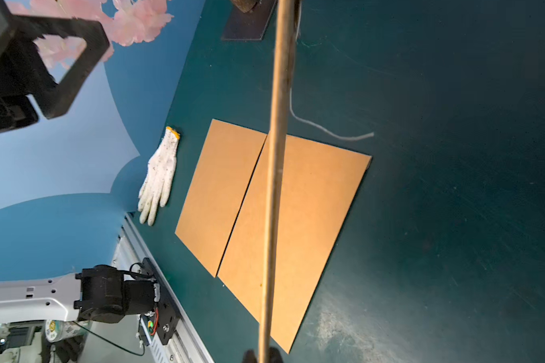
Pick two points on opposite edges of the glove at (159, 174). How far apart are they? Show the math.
True size ≈ 22.7 cm
Opposite edges: (145, 222), (173, 130)
Apparent size = sqrt((173 - 145)^2 + (222 - 130)^2) = 96 px
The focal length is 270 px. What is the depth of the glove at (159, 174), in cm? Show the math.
Depth = focal length * true size / apparent size = 270 * 22.7 / 96 = 63.8 cm
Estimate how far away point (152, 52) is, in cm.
67.4
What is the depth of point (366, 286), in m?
0.28
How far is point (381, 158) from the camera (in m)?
0.29
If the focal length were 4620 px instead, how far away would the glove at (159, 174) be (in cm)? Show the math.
Depth = focal length * true size / apparent size = 4620 * 22.7 / 96 = 1092.4 cm
